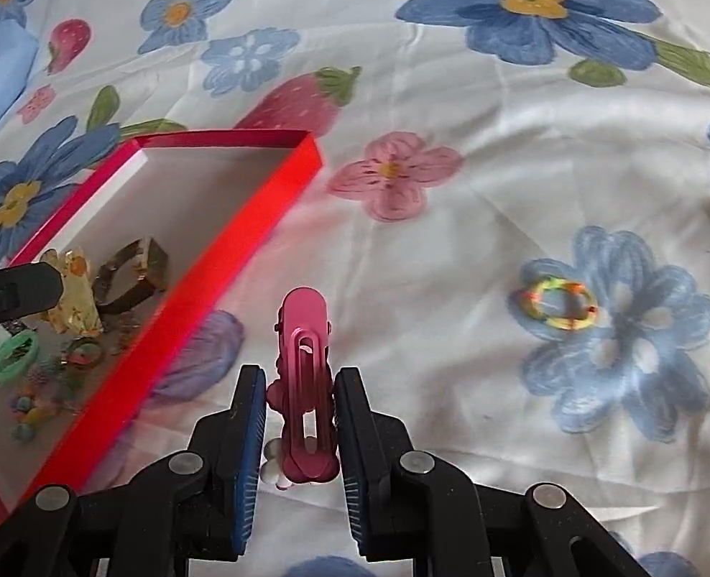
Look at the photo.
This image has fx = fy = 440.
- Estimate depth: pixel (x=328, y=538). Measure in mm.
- 142 mm
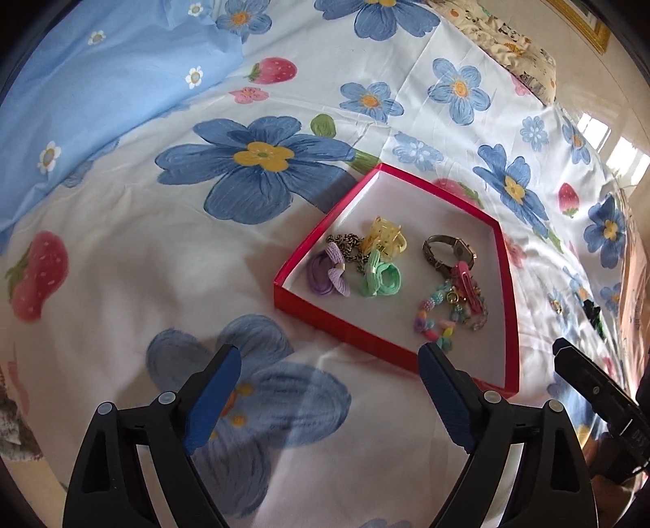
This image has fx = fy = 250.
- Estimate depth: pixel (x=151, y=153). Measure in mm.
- 248 mm
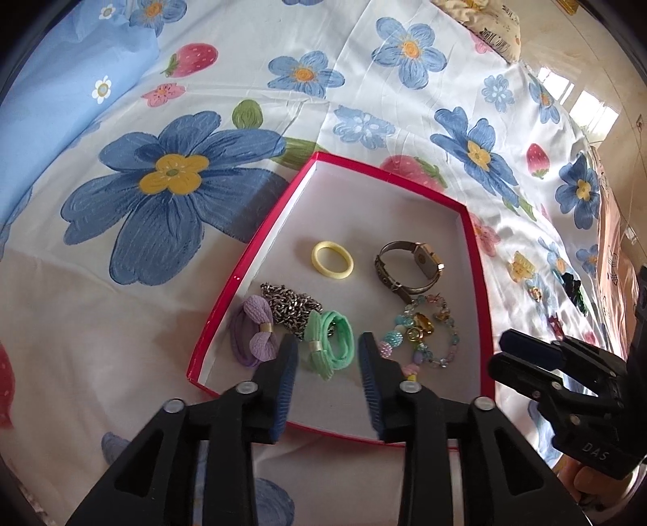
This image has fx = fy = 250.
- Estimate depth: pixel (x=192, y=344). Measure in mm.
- 148 mm
